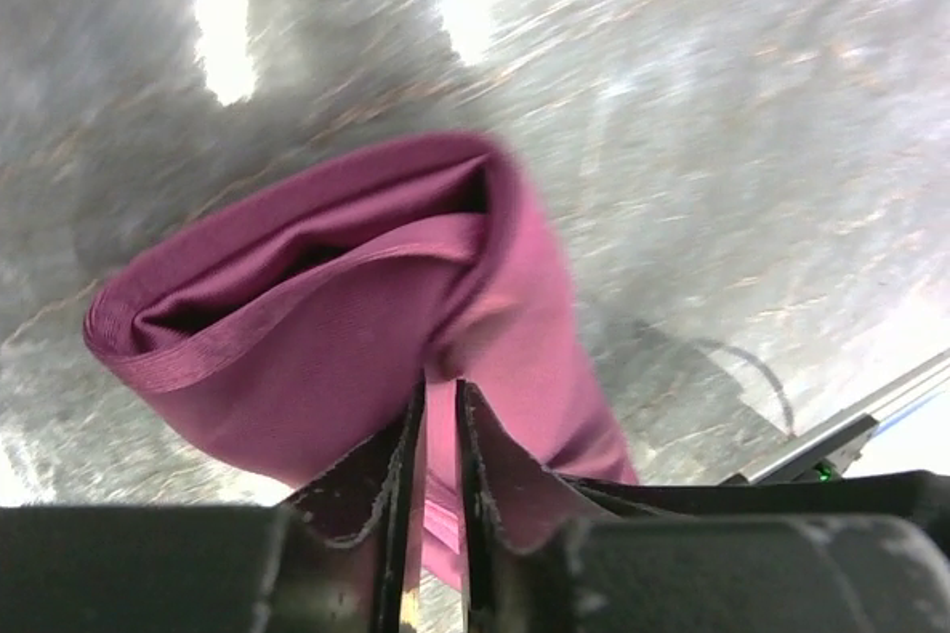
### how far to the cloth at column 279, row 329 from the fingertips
1.8 inches

